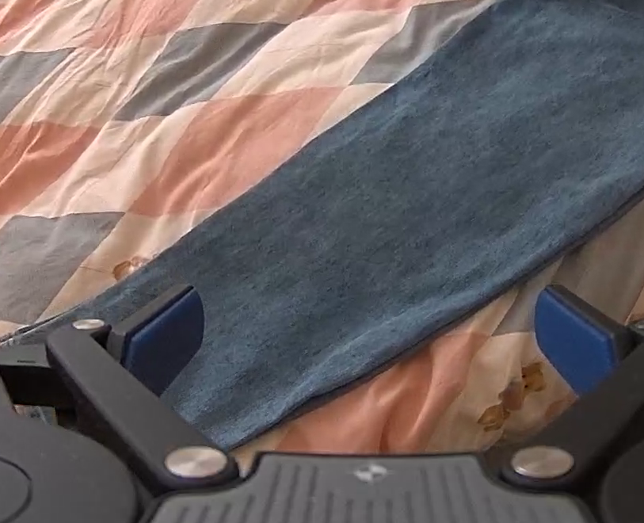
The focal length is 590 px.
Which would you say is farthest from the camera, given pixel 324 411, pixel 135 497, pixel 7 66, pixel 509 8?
pixel 7 66

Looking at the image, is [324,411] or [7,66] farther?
[7,66]

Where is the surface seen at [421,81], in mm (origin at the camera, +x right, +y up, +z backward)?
(89, 161, -504)

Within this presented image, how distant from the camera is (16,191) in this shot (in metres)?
0.556

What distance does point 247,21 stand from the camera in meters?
0.596

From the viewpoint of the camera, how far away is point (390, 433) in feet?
1.363

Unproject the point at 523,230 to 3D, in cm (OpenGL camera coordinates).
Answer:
(15.7, 2.1, -44.0)

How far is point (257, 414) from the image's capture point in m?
0.430

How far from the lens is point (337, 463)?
0.066m

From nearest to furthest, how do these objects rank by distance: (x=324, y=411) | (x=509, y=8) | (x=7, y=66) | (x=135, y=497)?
(x=135, y=497) → (x=324, y=411) → (x=509, y=8) → (x=7, y=66)

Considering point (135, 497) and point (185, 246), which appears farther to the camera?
point (185, 246)

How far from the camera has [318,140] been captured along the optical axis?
0.496m

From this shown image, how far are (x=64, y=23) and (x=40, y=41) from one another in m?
0.040

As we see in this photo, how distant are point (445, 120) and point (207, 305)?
0.253 metres

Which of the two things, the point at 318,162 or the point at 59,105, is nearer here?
the point at 318,162

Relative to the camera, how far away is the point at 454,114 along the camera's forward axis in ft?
1.589

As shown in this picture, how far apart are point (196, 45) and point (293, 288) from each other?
0.305 meters

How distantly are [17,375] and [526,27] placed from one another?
1.811 feet

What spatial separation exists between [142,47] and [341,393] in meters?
0.440

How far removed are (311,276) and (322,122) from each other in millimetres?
146

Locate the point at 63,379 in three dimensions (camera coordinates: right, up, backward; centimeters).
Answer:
(-4.2, -2.1, -8.9)

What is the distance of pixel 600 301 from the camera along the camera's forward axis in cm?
42.7

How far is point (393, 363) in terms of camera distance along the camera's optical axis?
0.429m
